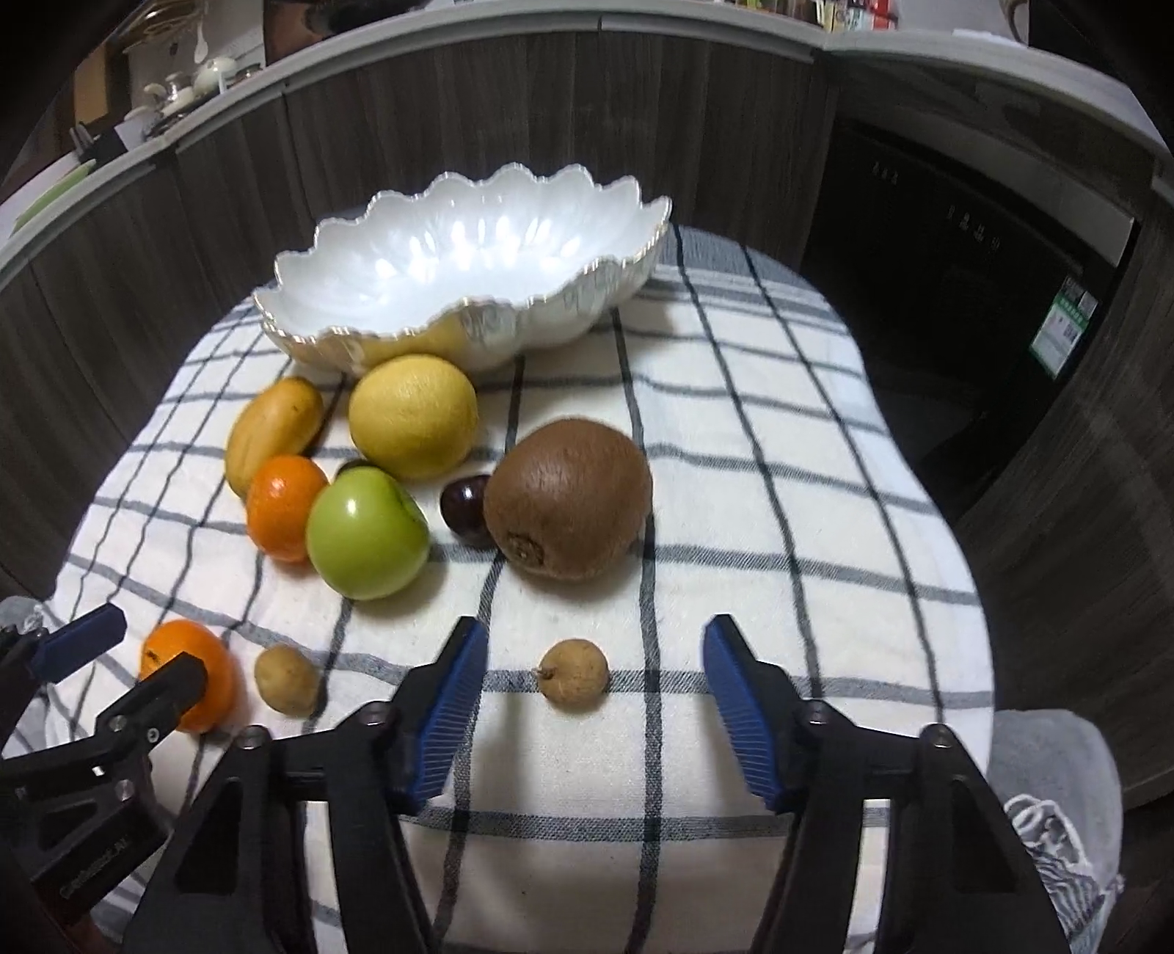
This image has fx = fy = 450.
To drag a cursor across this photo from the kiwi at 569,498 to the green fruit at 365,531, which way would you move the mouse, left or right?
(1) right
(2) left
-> (2) left
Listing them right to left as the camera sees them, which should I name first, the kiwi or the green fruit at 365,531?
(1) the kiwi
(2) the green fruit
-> (1) the kiwi
